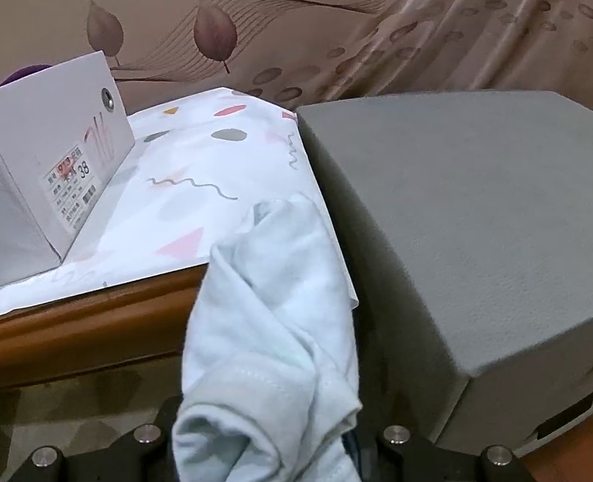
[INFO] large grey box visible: yes
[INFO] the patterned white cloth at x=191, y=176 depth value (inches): 9.0
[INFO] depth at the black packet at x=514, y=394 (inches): not in this picture
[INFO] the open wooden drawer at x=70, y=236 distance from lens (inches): can't see any open wooden drawer
